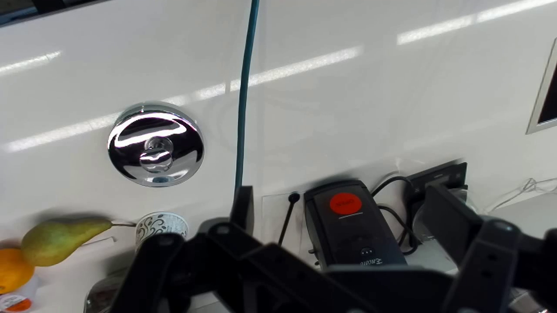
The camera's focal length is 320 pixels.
By my estimate, the point at (252, 114) is 0.474 m from the camera.
Of the point at (495, 169) and the point at (419, 141), the more remote from the camera is the point at (495, 169).
The image puts the point at (522, 143) at a depth of 0.645 m.
In this image, the depth of the point at (335, 138) is roughly 0.532 m.
The real-world distance between the point at (419, 141) and the point at (522, 143) is approximately 0.243 m.
The point at (336, 128) has a depth from the camera of 0.522 m.
The camera is separated from the point at (331, 148) by 0.543 m.
